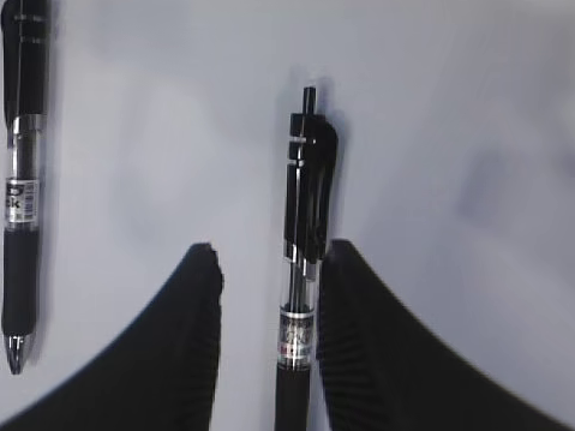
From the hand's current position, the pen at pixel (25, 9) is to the left.
